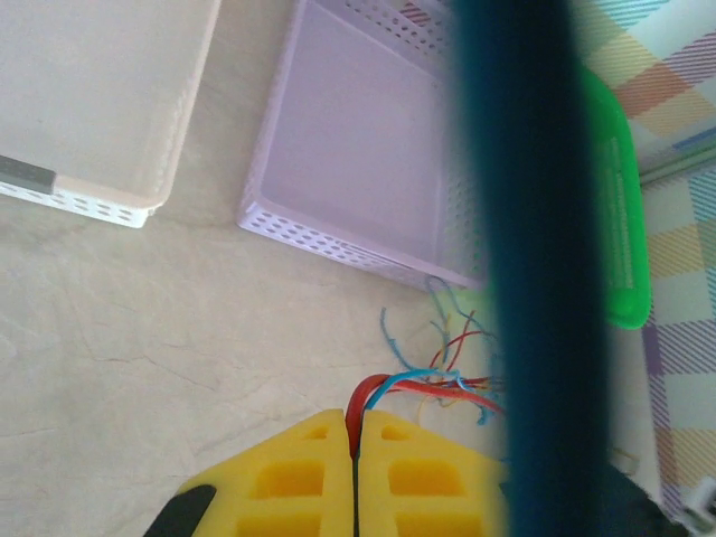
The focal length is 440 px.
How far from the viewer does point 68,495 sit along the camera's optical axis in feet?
0.974

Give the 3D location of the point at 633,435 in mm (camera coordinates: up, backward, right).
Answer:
(-248, -650, 422)

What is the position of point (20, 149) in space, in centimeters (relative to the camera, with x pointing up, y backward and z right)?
(9.2, -32.9, -25.1)

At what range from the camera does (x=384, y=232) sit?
0.492 metres

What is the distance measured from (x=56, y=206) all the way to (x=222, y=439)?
22.1cm

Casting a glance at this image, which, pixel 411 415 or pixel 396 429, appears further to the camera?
pixel 411 415

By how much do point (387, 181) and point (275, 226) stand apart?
0.591ft

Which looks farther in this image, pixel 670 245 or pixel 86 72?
pixel 670 245

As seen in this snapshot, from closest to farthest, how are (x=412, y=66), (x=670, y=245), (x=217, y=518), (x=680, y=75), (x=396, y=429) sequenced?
(x=217, y=518)
(x=396, y=429)
(x=412, y=66)
(x=680, y=75)
(x=670, y=245)

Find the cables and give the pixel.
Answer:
[443, 388]

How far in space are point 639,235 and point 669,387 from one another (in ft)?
1.061

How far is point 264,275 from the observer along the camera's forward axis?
408mm

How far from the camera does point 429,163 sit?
1.820 feet

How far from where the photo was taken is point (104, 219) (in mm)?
345

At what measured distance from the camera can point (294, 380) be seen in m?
0.399

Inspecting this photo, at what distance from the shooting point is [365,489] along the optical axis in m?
0.063

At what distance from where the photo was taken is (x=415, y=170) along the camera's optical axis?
0.540 metres

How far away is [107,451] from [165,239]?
0.548ft
